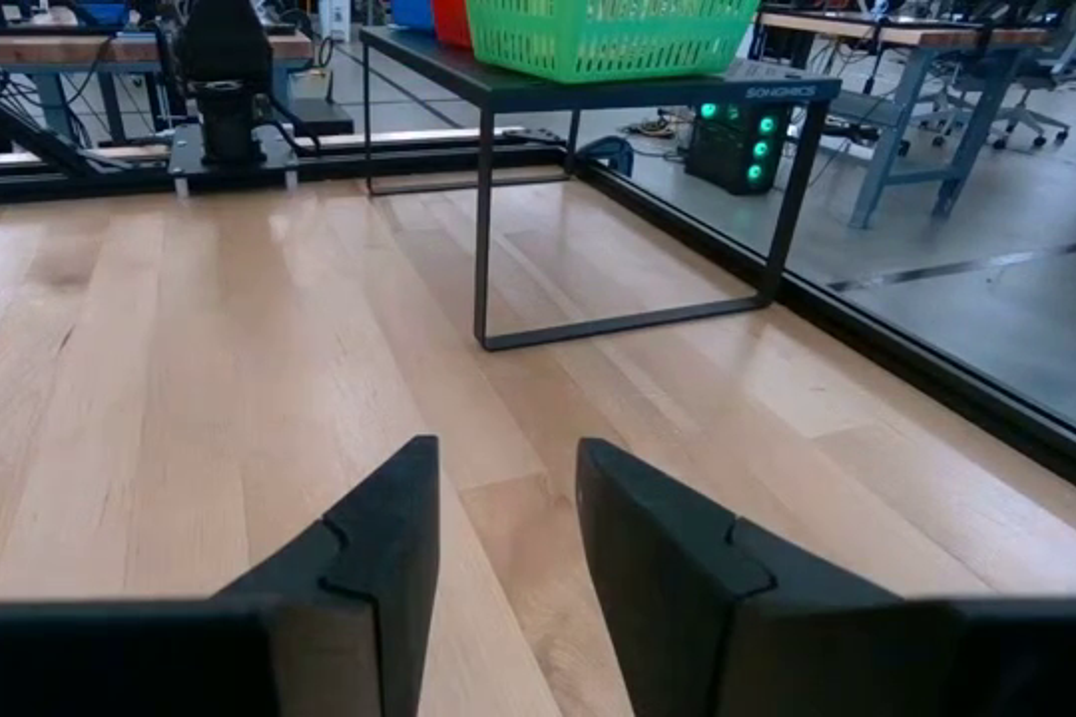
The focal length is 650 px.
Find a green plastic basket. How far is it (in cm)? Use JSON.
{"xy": [570, 40], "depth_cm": 32.1}
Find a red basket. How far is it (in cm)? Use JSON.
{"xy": [447, 28], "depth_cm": 47.0}
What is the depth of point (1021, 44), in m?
2.720
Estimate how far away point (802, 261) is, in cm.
268.0
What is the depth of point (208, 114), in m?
0.629
